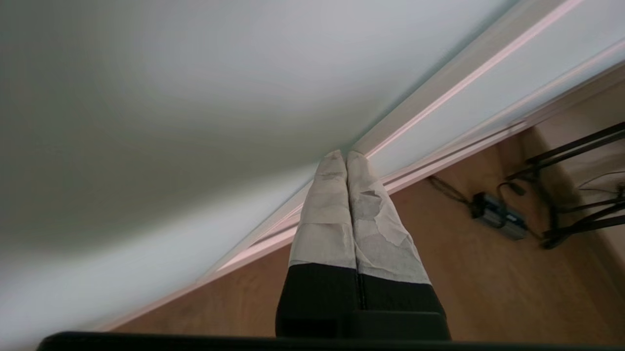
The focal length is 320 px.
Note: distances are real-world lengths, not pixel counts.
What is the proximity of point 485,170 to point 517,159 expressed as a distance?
234 millimetres

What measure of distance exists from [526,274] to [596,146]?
0.542 metres

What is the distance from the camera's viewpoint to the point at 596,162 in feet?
3.989

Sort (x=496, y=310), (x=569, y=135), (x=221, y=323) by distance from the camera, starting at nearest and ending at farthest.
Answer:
(x=221, y=323) → (x=496, y=310) → (x=569, y=135)

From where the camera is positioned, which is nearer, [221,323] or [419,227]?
[221,323]

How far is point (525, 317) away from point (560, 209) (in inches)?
20.56

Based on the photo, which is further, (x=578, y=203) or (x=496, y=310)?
(x=578, y=203)

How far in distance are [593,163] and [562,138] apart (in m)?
0.145

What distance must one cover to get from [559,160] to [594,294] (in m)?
0.582

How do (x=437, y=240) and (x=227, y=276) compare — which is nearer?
(x=227, y=276)

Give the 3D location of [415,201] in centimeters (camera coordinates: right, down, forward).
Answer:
(36.9, 9.1, 114.2)

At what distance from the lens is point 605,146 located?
1.183m

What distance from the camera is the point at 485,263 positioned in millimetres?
1128

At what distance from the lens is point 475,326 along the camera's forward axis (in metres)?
1.015

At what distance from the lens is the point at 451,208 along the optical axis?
1172mm

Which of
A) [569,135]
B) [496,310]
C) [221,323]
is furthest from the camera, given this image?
[569,135]

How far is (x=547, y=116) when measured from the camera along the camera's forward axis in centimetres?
132.5

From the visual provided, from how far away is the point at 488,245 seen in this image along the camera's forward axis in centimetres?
116.0

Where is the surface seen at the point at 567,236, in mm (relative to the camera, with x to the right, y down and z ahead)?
(1036, 248, 1269)

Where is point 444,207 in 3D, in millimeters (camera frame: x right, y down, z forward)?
(483, 116, 1165)

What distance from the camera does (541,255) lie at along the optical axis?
1.233 meters

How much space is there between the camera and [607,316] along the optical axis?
1216 mm

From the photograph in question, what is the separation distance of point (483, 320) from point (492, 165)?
0.637 metres
